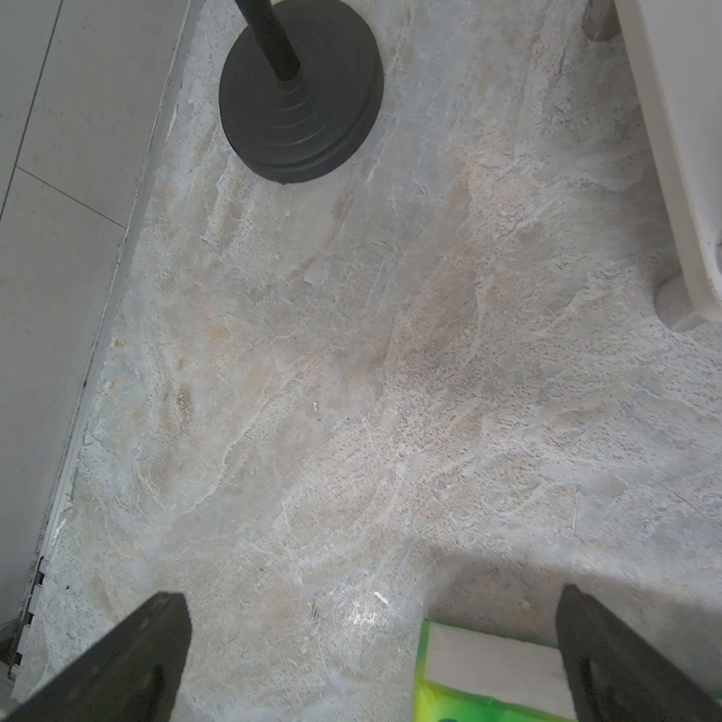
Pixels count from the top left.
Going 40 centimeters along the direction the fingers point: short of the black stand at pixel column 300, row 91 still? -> no
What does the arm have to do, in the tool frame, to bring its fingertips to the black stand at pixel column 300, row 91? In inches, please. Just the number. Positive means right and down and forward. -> -2, -5, 9
